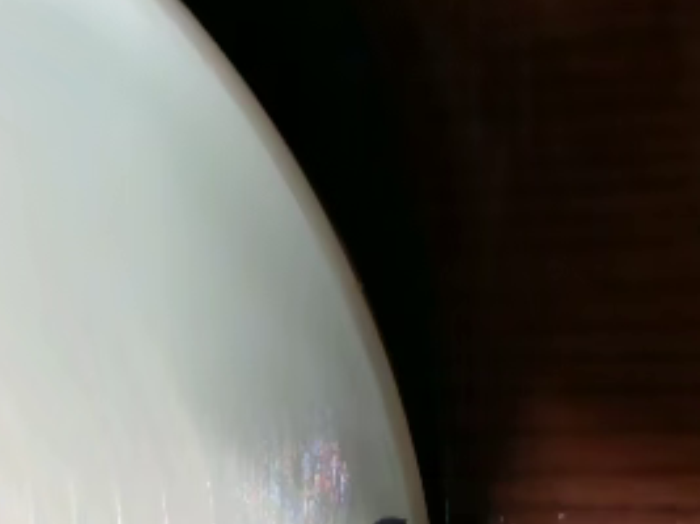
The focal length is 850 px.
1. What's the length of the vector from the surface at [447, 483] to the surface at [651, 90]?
about 0.061 m
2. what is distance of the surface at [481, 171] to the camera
about 0.112 m
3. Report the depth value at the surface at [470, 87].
about 0.111 m
